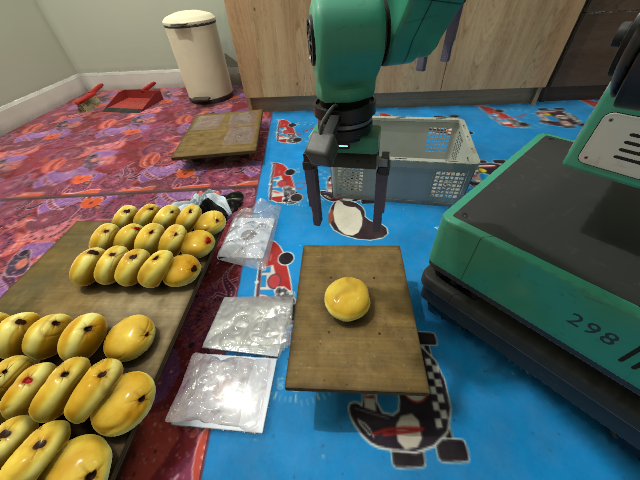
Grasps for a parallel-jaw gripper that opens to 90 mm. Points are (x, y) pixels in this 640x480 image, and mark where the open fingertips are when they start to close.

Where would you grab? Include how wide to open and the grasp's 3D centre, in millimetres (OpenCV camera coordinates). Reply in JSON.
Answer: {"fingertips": [[320, 302], [373, 303]], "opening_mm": 90, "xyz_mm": [46, 106, 478]}

